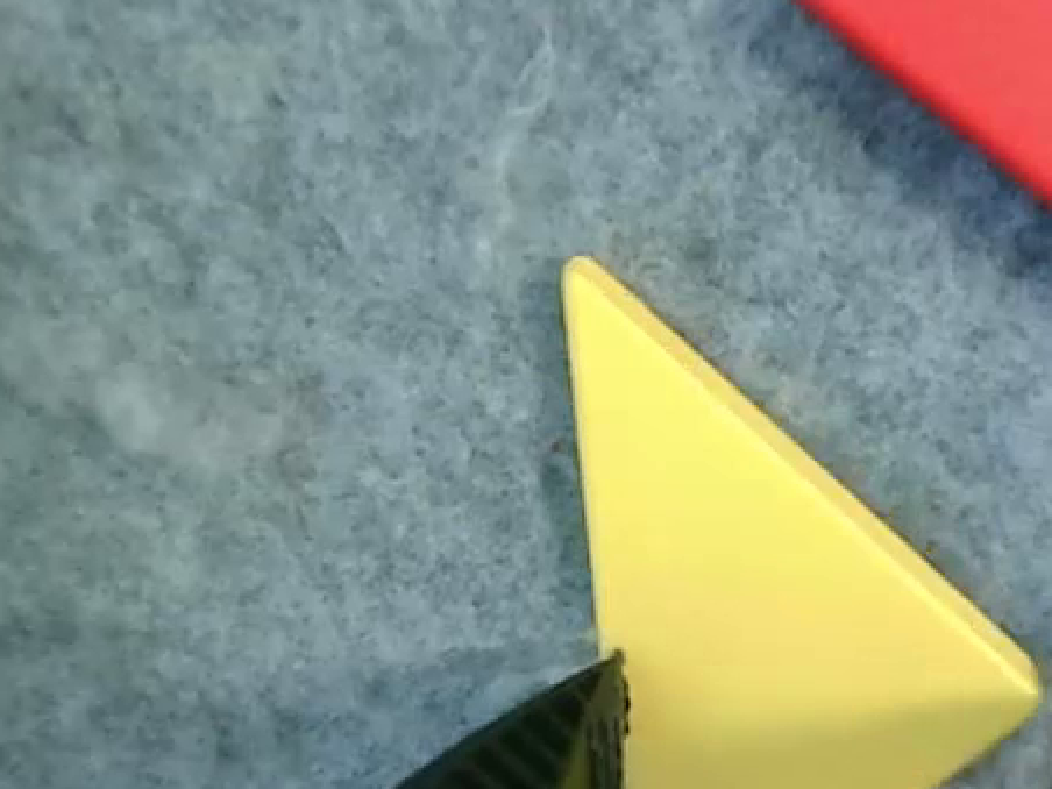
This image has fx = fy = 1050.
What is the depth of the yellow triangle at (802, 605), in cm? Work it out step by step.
Real size ≈ 4.0 cm
Edges: (599, 626), (953, 590)
Apparent size = sqrt((953 - 599)^2 + (626 - 590)^2) = 356 px
Depth = focal length * real size / apparent size = 1050 * 4.0 / 356 = 11.8 cm
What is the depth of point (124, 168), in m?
0.107
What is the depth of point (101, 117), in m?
0.105
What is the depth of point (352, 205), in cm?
10.8
